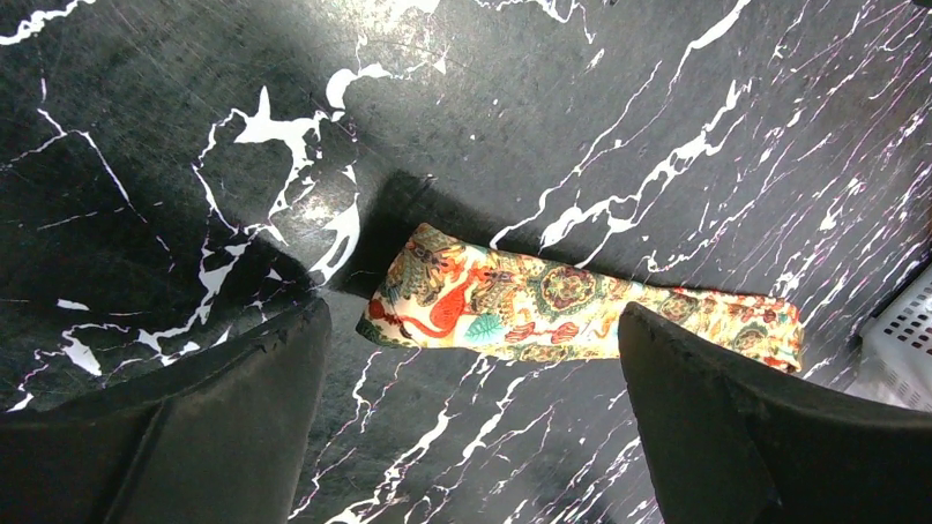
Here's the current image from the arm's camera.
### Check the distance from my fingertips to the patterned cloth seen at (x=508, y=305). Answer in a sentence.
Measured at the fingertips, my distance to the patterned cloth is 2.6 cm.

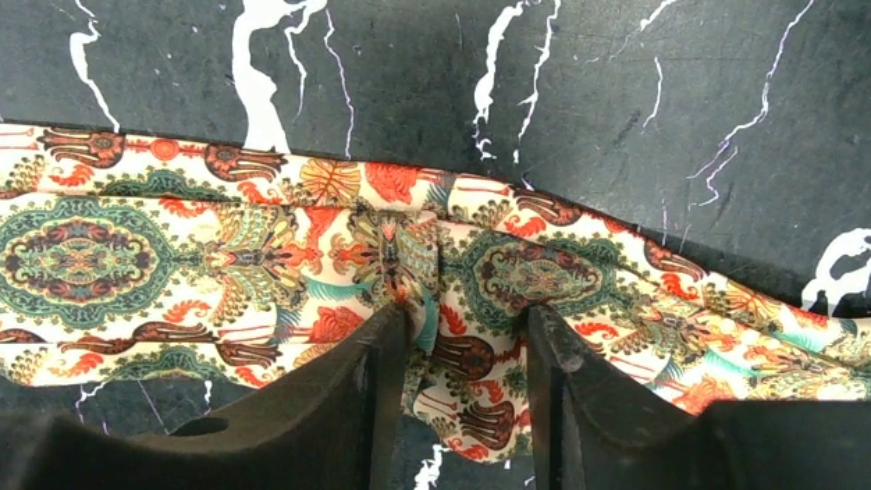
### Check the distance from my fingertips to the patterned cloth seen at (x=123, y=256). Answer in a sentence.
Measured at the fingertips, my distance to the patterned cloth is 8.2 cm.

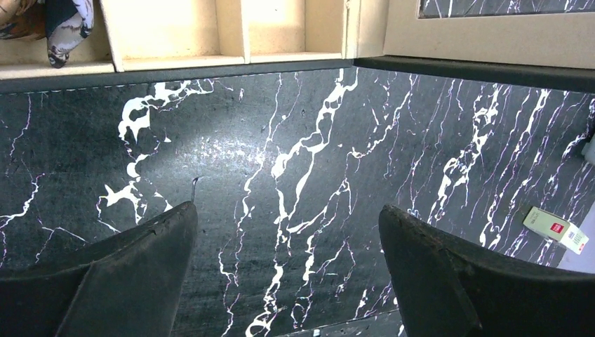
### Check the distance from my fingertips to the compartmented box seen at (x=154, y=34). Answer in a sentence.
Measured at the fingertips, my distance to the compartmented box seen at (x=154, y=34) is 12.1 cm.

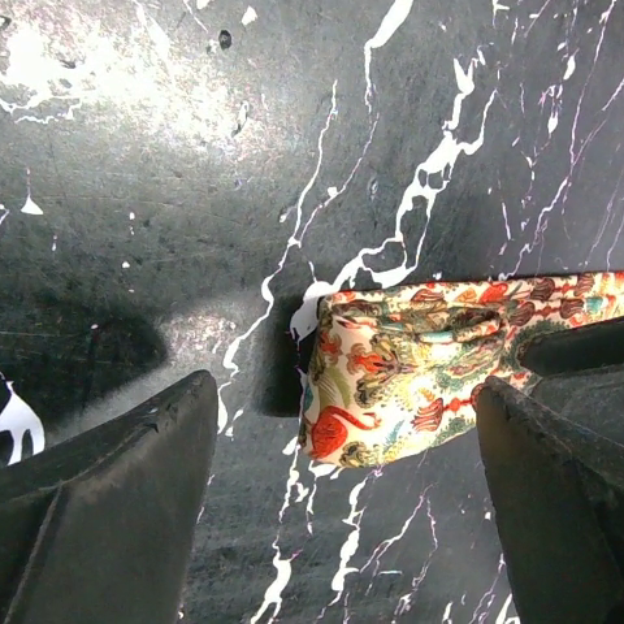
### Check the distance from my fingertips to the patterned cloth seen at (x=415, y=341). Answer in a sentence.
Measured at the fingertips, my distance to the patterned cloth is 2.9 cm.

